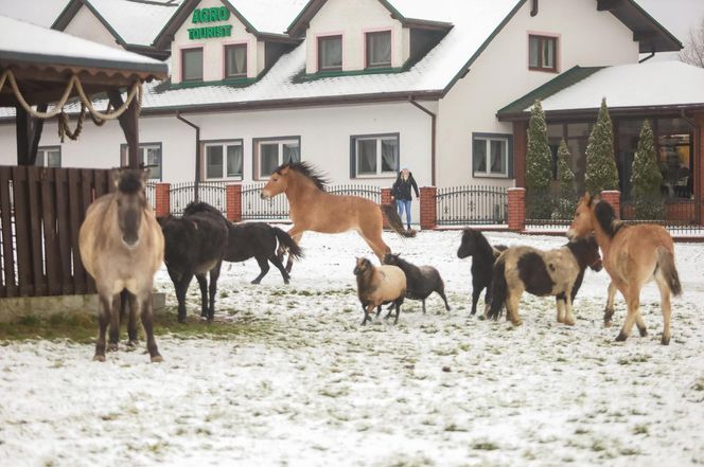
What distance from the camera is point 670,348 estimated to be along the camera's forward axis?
44.5 feet

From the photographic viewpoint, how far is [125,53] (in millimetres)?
15023

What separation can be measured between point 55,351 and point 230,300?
20.3ft

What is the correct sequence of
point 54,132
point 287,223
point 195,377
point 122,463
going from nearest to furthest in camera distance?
point 122,463 → point 195,377 → point 287,223 → point 54,132

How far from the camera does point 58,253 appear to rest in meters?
14.2

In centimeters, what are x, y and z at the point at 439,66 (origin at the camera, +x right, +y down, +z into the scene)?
(260, -499, 3641)

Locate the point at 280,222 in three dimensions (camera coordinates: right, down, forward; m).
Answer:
(-2.11, -0.31, 36.12)

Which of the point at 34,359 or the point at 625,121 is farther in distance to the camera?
the point at 625,121

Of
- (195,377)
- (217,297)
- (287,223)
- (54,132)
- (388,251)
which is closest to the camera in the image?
(195,377)

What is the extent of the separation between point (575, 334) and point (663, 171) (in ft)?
73.9

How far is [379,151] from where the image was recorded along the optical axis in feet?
122

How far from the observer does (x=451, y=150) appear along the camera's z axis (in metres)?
36.3

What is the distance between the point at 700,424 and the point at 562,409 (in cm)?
114

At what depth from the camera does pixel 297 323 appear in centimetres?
1570

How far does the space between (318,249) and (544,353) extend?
16.0m

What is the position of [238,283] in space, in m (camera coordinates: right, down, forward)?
(-1.96, 0.86, 21.05)

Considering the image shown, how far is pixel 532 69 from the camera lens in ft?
125

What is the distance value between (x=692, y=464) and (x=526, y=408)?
2163 millimetres

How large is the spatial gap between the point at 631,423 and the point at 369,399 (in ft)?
7.14

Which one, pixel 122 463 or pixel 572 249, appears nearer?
pixel 122 463

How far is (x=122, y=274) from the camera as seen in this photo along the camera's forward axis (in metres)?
11.6

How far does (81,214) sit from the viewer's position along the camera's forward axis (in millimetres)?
14383
